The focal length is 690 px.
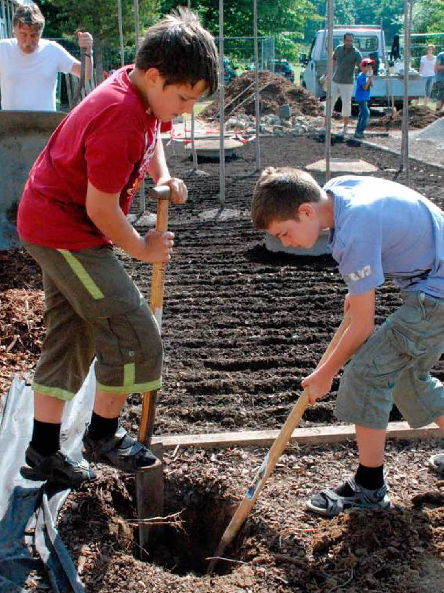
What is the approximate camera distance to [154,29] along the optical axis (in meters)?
2.36

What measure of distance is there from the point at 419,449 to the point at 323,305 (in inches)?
76.4

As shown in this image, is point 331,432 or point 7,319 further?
point 7,319

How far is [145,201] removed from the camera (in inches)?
342

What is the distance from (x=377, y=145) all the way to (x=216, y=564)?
537 inches

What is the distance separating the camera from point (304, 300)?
5.23m

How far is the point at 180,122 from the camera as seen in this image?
22984mm

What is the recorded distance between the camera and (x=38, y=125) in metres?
6.01

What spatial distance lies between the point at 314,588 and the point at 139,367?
1.03m

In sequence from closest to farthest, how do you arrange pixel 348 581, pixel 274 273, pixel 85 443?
pixel 348 581 → pixel 85 443 → pixel 274 273

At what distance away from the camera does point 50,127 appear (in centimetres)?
601

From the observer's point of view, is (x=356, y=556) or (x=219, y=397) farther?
(x=219, y=397)

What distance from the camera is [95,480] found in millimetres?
2977

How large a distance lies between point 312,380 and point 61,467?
3.63 ft

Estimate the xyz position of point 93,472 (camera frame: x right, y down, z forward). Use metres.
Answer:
(-0.56, 0.76, 2.98)

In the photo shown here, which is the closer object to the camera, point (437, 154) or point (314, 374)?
point (314, 374)

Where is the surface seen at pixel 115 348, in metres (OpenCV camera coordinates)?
(-0.41, 0.20, 2.65)

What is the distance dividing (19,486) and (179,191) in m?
1.42

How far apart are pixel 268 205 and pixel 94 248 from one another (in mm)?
672

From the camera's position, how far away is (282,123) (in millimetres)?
21094

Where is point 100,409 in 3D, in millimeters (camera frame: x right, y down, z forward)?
(-508, 473, 2873)

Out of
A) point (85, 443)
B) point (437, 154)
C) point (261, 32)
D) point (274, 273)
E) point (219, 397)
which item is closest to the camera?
point (85, 443)

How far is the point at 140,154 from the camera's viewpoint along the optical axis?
2.37 meters
